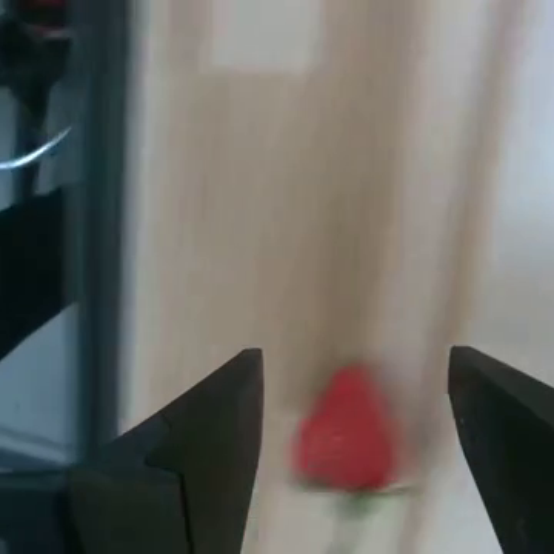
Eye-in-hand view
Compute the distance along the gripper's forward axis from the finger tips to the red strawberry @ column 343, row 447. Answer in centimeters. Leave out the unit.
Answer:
2.8
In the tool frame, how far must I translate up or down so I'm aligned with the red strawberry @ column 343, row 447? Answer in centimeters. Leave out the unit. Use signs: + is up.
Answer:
-4.5
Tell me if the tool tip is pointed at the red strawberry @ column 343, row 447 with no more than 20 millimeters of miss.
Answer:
no
